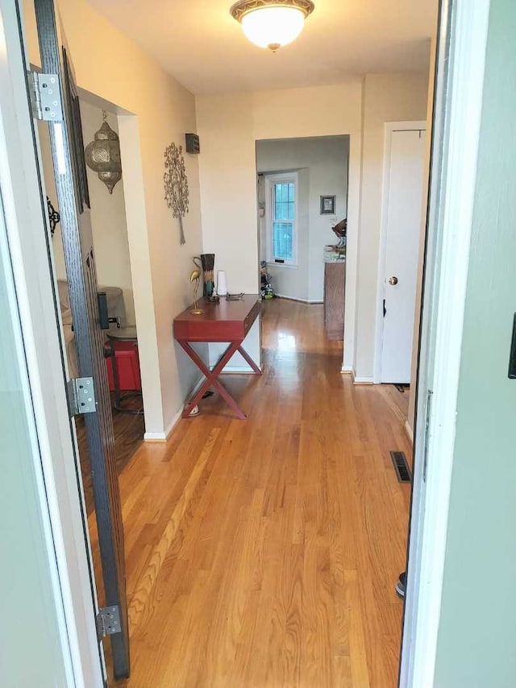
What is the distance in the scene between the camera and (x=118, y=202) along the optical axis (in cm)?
414

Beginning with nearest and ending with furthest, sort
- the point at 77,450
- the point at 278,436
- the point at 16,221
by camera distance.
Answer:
the point at 16,221 < the point at 77,450 < the point at 278,436

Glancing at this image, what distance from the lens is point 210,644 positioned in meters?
1.65

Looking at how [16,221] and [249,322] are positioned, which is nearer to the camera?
[16,221]

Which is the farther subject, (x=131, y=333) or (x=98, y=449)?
(x=131, y=333)

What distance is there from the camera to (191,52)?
2836 mm

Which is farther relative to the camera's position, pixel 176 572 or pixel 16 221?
pixel 176 572

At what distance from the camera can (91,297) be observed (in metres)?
1.21

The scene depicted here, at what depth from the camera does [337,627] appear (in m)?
1.69

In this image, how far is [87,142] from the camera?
3850mm

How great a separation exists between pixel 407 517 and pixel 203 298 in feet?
8.17

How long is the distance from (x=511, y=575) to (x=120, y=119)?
2810mm

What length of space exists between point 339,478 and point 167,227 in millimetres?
2002

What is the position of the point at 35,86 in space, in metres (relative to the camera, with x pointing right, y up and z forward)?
(-0.48, 0.55, 1.00)

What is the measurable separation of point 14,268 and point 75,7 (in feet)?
5.71

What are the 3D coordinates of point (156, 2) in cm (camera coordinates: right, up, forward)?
(-46, 156, 213)

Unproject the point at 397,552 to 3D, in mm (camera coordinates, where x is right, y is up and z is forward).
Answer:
(613, -914, 2047)

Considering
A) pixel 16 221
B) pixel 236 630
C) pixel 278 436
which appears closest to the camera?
pixel 16 221

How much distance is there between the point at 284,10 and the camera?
6.93 feet

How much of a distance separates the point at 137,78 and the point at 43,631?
2.74m

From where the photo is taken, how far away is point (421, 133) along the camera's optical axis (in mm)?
3592

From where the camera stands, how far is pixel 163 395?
10.4 feet

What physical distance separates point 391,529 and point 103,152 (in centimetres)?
340
